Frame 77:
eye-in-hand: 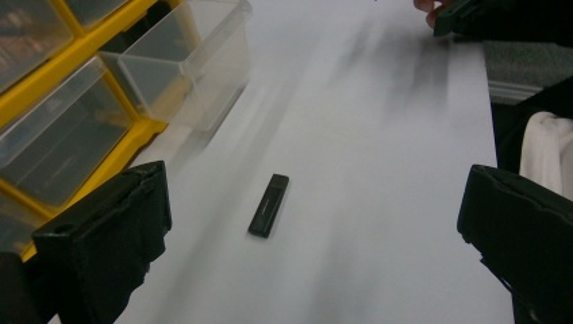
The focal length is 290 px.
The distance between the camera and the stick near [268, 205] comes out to 25.4 cm.
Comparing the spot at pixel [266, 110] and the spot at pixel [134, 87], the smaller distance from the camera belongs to the spot at pixel [134, 87].
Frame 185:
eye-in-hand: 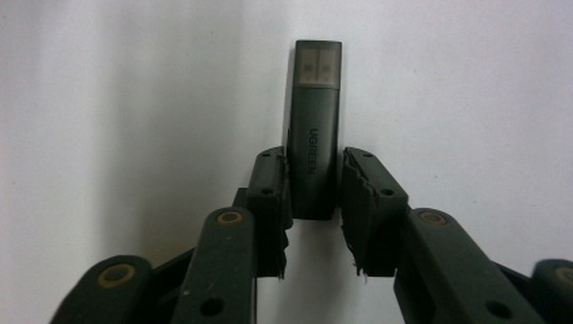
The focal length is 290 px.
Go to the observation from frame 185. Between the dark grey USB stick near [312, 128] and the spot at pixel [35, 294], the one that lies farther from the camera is the spot at pixel [35, 294].
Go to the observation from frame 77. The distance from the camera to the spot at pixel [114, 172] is 28.6 cm.
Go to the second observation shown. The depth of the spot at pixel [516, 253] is 10.8 cm.
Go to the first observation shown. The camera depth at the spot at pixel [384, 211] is 25.0 cm.
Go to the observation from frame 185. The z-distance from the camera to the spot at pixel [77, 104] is 11.1 cm.
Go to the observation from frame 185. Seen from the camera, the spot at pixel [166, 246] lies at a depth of 11.5 cm.
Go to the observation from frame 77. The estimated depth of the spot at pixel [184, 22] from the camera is 31.8 cm.
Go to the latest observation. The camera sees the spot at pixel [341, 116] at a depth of 10.6 cm.
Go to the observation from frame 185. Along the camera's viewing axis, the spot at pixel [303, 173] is 9.0 cm out.
